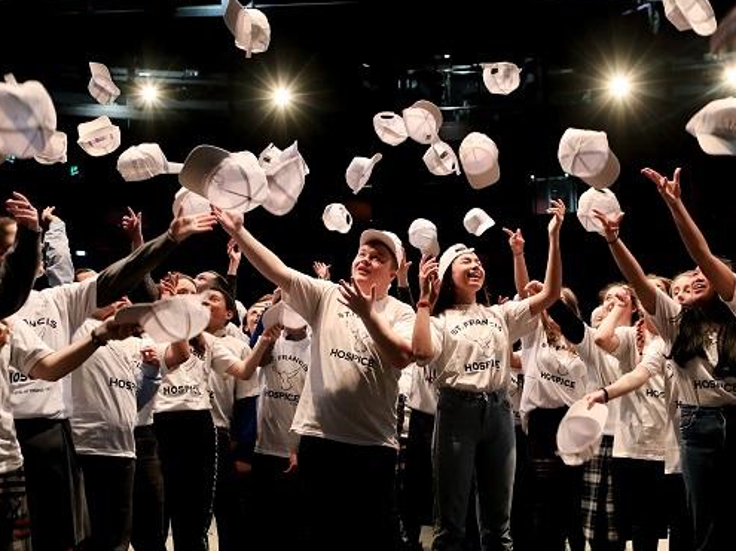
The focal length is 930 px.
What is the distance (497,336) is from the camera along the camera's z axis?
13.8 ft

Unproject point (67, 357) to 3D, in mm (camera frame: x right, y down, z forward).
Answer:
(-998, 272, 3194)

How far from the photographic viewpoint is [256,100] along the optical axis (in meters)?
10.2

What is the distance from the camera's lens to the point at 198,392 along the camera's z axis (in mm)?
4680

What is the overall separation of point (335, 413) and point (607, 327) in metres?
1.93

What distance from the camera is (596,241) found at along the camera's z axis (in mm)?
11711

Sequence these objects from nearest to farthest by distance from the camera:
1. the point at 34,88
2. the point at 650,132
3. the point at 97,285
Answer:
1. the point at 34,88
2. the point at 97,285
3. the point at 650,132

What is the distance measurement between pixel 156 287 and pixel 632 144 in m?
7.25

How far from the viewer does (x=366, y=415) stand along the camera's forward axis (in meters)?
3.93

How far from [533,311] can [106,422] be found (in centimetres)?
192

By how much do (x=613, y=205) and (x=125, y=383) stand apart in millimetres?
2299

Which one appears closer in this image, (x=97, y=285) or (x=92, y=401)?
(x=97, y=285)

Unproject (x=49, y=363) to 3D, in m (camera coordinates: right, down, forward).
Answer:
(-1.06, 0.29, 3.21)

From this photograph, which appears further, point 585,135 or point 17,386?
point 585,135

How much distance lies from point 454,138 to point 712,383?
605 cm

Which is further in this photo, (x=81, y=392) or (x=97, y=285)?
(x=81, y=392)

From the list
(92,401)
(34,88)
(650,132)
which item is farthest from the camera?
(650,132)

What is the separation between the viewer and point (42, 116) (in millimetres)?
2654

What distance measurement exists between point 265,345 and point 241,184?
1.47 m

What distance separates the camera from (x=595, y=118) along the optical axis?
9615 mm

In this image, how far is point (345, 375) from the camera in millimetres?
3940

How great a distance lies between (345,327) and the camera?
4009 millimetres

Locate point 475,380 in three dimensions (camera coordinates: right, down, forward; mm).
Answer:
(478, 470, 4101)
